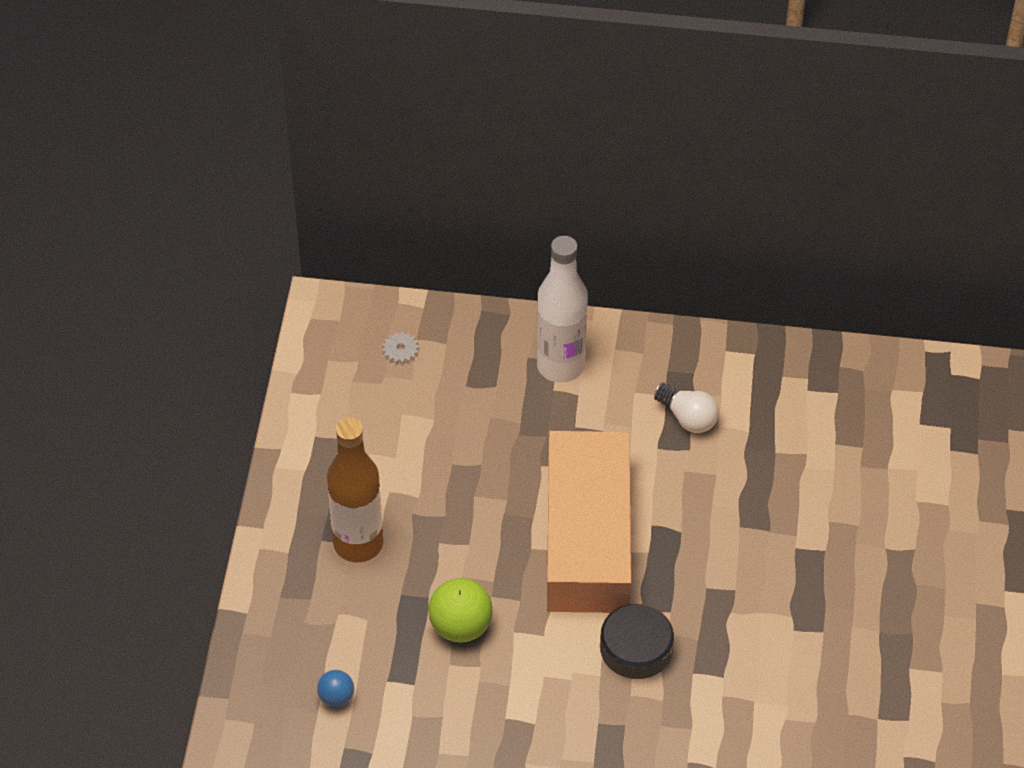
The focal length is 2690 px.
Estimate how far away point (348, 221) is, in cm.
347.6
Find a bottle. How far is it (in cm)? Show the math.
Location: (354, 496)
Endpoints: (328, 492), (379, 488)
Apparent size = √((379 - 328)² + (492 - 488)²) = 51 px
Real size ≈ 5.8 cm
Distance = focal length · real size / apparent size = 2690 · 5.8 / 51 = 305.9 cm
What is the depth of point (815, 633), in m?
3.125
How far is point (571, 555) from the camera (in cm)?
310.9
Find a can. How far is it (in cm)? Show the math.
Location: (636, 641)
Endpoints: (637, 604), (637, 678)
Apparent size = 678 - 604 = 74 px
Real size ≈ 8.8 cm
Distance = focal length · real size / apparent size = 2690 · 8.8 / 74 = 319.9 cm
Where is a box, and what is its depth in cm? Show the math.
Location: (588, 521)
Endpoints: (588, 432), (588, 612)
Apparent size = 612 - 432 = 180 px
Real size ≈ 22.2 cm
Distance = focal length · real size / apparent size = 2690 · 22.2 / 180 = 331.8 cm
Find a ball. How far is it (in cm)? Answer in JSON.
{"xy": [335, 688], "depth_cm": 303.4}
